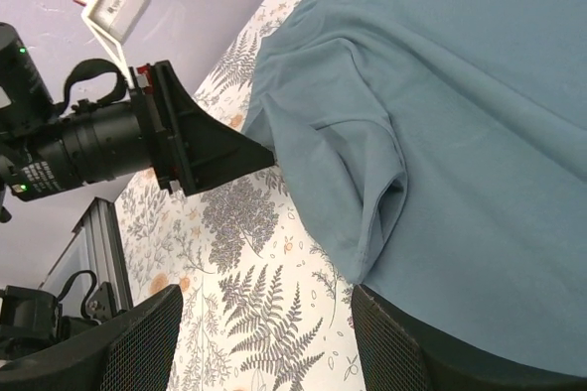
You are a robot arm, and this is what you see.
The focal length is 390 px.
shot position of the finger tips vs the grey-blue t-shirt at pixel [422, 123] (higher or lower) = lower
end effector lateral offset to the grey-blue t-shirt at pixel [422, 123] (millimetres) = right: 126
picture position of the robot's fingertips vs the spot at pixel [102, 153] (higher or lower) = lower
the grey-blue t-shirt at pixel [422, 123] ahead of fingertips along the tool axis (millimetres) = 198
